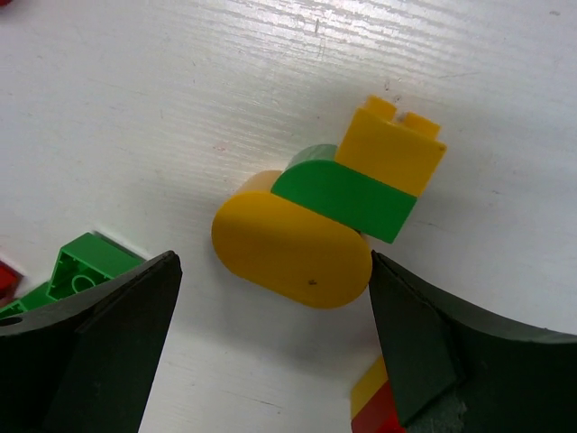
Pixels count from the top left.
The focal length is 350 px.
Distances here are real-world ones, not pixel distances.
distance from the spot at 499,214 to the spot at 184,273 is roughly 15 centimeters
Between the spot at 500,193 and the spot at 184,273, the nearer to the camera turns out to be the spot at 500,193.
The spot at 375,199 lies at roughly 12 centimeters from the camera.
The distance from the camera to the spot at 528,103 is 13 centimeters.
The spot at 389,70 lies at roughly 13 centimeters from the camera.
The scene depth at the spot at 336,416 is 20 centimeters.
